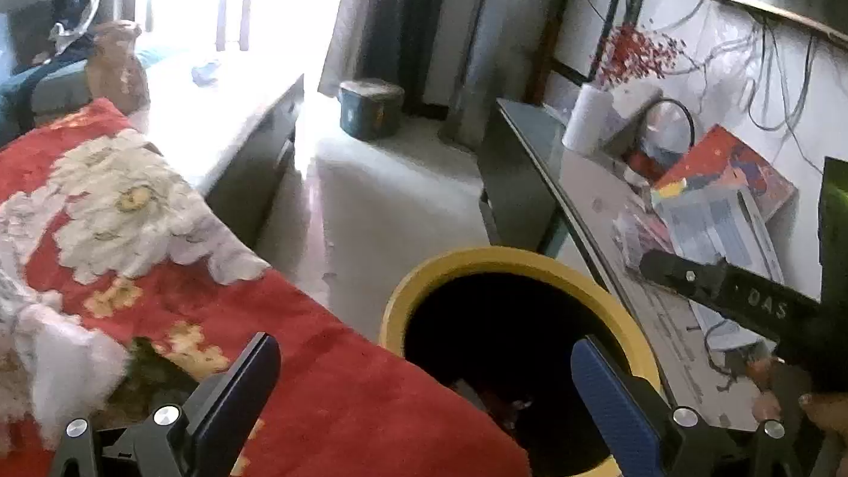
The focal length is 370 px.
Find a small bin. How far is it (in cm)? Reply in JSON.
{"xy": [370, 105], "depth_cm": 164.7}
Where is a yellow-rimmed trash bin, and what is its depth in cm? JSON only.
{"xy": [494, 319], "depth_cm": 42.2}
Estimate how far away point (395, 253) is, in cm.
116.3
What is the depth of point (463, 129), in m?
1.824
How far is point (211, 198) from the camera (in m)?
0.555
